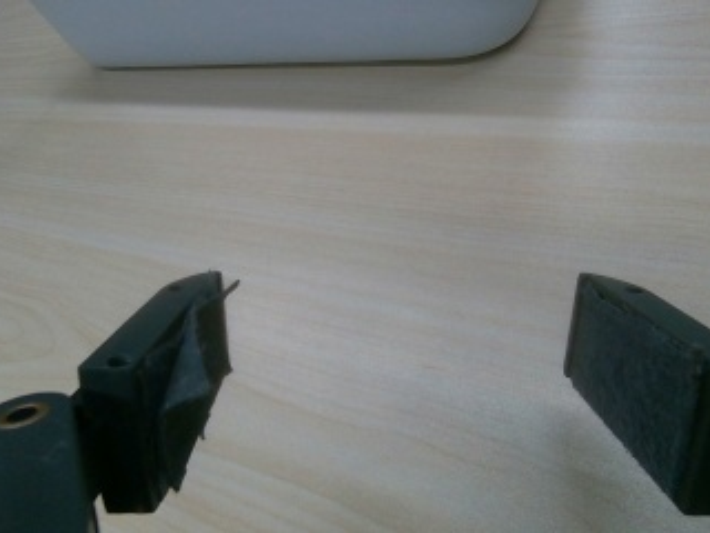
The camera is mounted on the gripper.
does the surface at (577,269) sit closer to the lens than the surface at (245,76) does Yep
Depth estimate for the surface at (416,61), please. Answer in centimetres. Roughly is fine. 23 cm
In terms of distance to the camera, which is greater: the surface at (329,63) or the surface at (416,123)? The surface at (329,63)
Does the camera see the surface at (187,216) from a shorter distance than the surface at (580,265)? Nope
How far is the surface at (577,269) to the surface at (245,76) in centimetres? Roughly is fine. 20 cm
